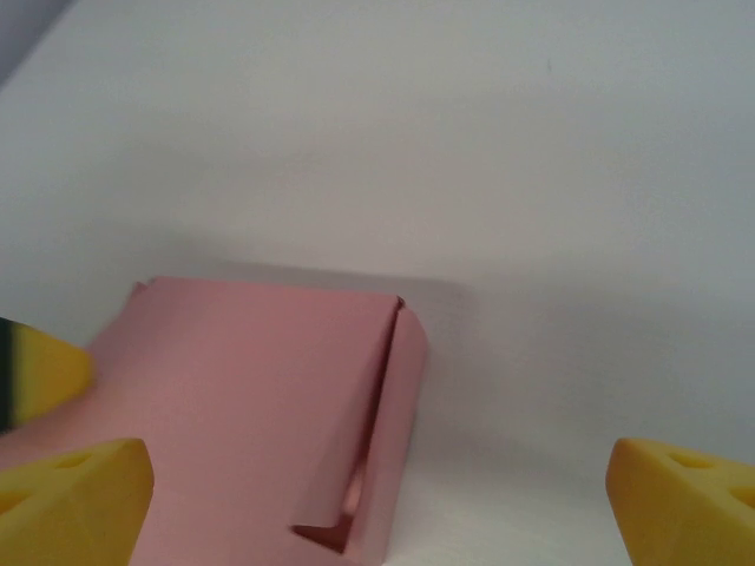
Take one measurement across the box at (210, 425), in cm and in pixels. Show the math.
True size ≈ 15.7 cm
Edges: (48, 415), (409, 438)
Size in pixels = √((409 − 48)² + (438 − 415)²) = 362 px
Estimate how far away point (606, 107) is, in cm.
25.4
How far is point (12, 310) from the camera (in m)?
0.341
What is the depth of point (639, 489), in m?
0.084
